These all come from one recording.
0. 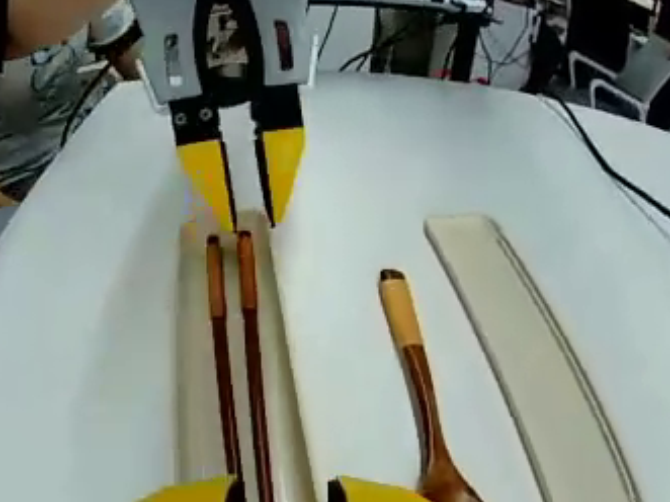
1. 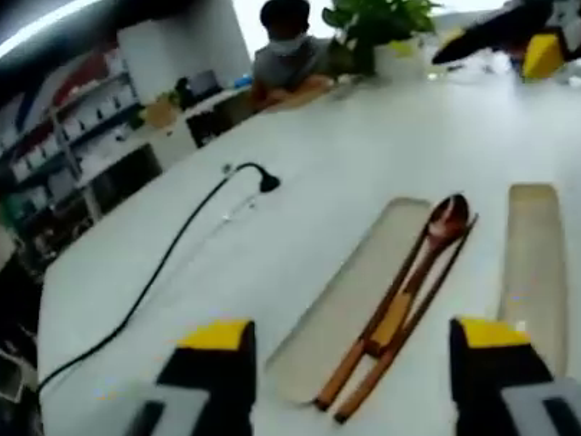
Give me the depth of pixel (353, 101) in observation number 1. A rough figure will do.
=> Approximately 80cm.
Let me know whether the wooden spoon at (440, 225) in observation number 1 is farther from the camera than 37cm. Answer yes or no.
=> No
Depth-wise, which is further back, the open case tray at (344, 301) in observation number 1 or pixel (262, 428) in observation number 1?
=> I think the open case tray at (344, 301) in observation number 1.
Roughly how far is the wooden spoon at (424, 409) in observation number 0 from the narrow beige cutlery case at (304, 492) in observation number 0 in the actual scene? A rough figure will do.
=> I'd say 6cm.
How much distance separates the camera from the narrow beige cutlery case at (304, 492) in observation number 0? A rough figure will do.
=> Roughly 15cm.
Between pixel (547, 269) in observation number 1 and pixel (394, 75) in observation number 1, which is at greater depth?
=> Pixel (394, 75) in observation number 1 lies farther out.
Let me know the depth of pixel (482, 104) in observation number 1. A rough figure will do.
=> 48cm or so.
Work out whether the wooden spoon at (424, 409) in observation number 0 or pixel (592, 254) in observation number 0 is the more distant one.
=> Pixel (592, 254) in observation number 0 lies farther out.
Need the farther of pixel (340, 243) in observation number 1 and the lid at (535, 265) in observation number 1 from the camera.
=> Pixel (340, 243) in observation number 1, by depth.
